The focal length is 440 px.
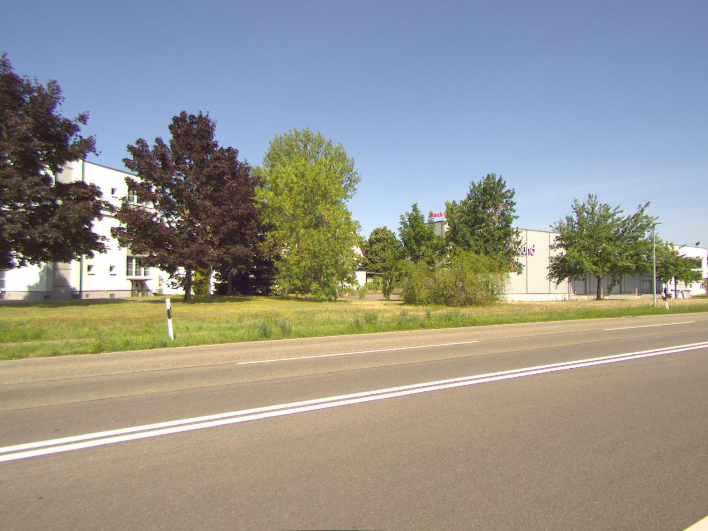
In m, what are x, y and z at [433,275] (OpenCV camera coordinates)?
(4.41, 0.52, 24.51)

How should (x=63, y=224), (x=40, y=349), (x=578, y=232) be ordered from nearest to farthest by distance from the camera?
(x=40, y=349)
(x=63, y=224)
(x=578, y=232)

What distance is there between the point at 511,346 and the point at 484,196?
2263cm

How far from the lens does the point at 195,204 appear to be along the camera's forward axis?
21.6 metres

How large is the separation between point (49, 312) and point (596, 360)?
1720 cm

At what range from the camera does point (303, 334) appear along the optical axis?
38.3 ft

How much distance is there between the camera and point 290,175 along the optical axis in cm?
2834

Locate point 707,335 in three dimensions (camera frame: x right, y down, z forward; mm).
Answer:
(8656, 1653, 11067)

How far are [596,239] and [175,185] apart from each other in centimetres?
3204

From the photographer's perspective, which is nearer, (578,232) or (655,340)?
(655,340)

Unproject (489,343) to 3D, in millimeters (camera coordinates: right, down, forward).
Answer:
(3036, 1682, 9950)

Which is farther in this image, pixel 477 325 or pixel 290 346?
pixel 477 325

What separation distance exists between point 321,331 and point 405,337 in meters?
2.59

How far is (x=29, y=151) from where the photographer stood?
17.3 meters

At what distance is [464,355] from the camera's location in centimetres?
803

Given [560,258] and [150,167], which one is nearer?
[150,167]

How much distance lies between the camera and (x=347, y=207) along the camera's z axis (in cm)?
2794

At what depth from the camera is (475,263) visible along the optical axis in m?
25.3

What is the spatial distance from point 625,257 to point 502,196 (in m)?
12.0

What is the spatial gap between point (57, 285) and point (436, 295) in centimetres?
2463

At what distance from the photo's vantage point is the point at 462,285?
23710 mm

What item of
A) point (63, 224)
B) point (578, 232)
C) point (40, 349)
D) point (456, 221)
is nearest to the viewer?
point (40, 349)

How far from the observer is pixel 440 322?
48.7 ft
